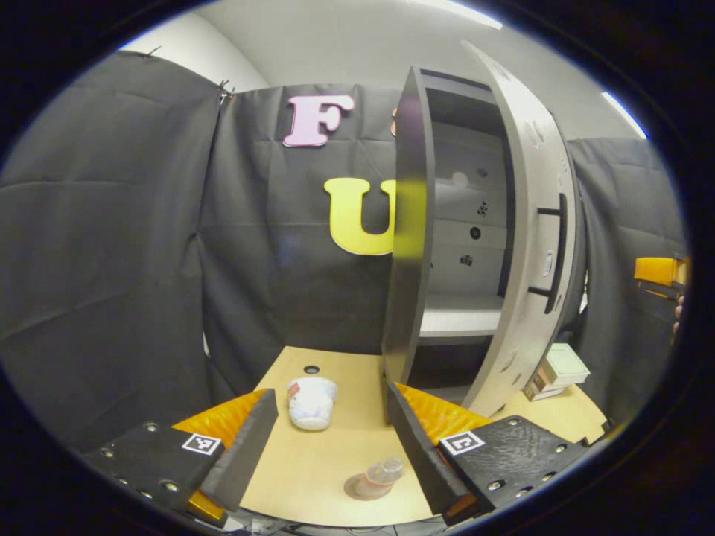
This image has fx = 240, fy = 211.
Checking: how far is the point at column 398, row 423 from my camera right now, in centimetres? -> Around 10.8cm.
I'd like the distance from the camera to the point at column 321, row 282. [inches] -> I'd estimate 34.4in.
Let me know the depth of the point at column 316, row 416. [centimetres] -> About 44.2cm.
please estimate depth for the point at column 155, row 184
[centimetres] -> Its depth is about 53.2cm.
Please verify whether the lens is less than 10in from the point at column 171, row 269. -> No
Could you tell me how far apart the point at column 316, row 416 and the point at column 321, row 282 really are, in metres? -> About 0.545m.
